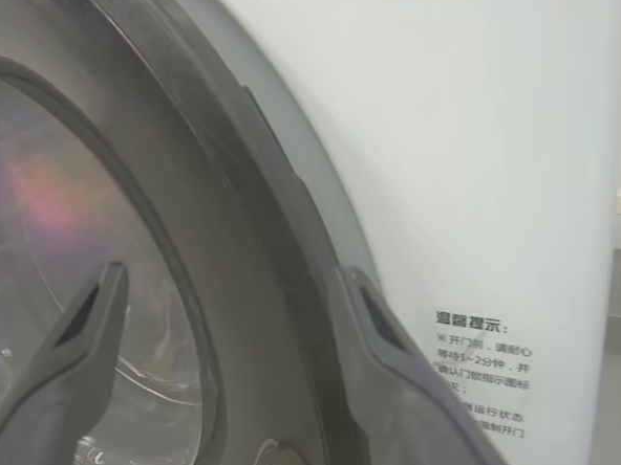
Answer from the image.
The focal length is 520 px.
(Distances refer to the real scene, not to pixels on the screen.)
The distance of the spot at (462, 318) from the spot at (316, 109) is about 3.4 in.
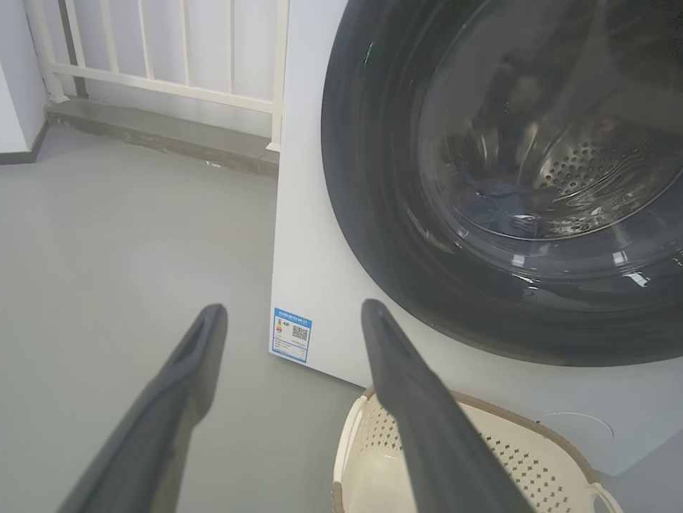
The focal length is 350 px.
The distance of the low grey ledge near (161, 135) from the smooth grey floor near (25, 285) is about 31.7 in.
